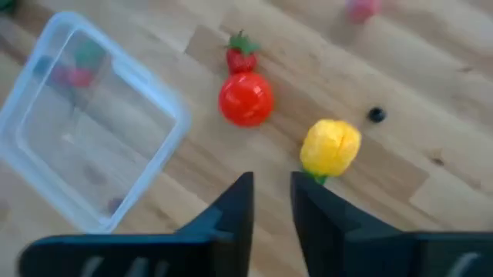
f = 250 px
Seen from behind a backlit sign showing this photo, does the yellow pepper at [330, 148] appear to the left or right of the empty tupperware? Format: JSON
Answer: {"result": "left"}
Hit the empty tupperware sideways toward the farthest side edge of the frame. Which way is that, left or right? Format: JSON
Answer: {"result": "right"}
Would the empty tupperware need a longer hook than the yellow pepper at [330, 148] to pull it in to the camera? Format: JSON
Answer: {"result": "yes"}
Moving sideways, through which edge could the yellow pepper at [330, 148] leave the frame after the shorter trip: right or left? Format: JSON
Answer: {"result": "right"}
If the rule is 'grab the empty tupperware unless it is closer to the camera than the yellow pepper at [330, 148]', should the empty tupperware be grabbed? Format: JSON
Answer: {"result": "yes"}
